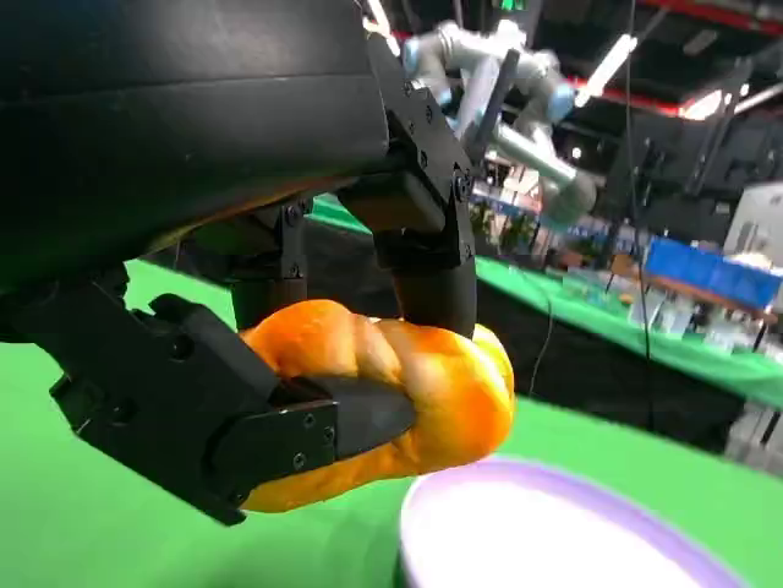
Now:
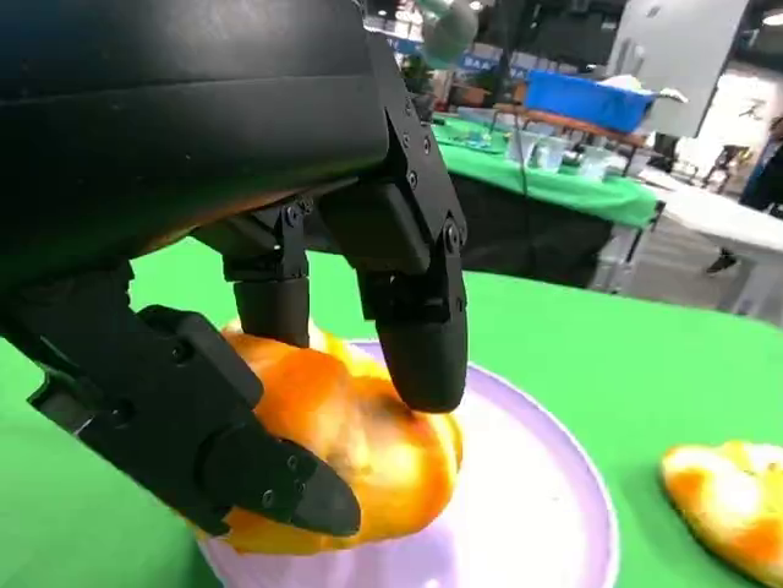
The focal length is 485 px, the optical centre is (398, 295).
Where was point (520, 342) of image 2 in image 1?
[672, 502]
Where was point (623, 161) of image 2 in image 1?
[752, 338]
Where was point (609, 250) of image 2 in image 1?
[742, 427]
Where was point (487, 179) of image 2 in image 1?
[608, 336]
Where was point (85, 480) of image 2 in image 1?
[296, 542]
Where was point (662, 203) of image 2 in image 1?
out of view
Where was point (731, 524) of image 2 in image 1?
out of view
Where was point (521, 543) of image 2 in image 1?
out of view
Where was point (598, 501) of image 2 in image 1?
out of view
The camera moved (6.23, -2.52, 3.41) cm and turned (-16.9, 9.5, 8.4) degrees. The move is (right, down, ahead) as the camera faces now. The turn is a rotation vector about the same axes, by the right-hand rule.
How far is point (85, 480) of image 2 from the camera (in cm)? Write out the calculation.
Same point in image 1: (296, 542)
Lens distortion: small
Without the rotation = (296, 542) rotated by (16.9, -9.5, -8.4) degrees = (249, 405)
Disparity in x = 249 - 85 = 164 px
Pixels from centre = 249 - 398 = -149 px
Depth = (focal length × move right - pixels from centre × move ahead) / disparity = (485 × 6.23 - (-149) × 3.41) / 164 = (3021.55 - (-508.09)) / 164 = 3529.64 / 164 = 21.5 cm
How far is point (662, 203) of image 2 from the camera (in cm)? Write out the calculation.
Same point in image 1: out of view, so can't triangulate
Estimated depth ≈ 88.2 cm
